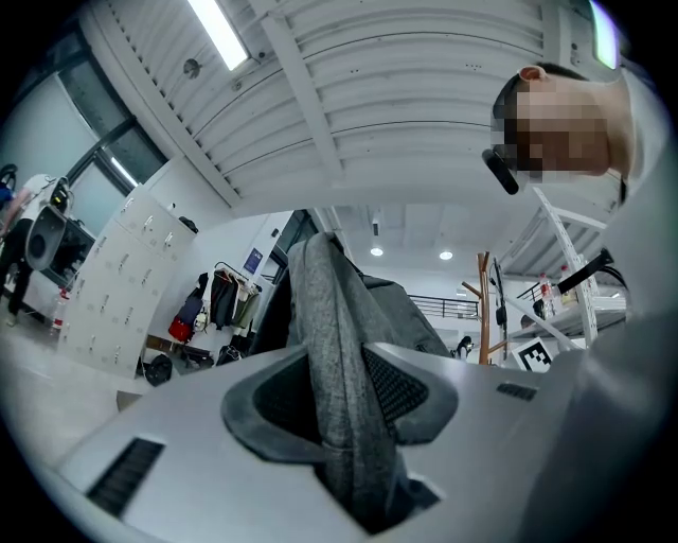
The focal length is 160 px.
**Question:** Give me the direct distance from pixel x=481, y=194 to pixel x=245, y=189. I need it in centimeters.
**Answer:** Roughly 341.0 centimeters.

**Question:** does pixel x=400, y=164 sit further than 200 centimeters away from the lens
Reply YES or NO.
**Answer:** NO

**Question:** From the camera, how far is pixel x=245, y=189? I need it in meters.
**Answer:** Around 2.311 meters.

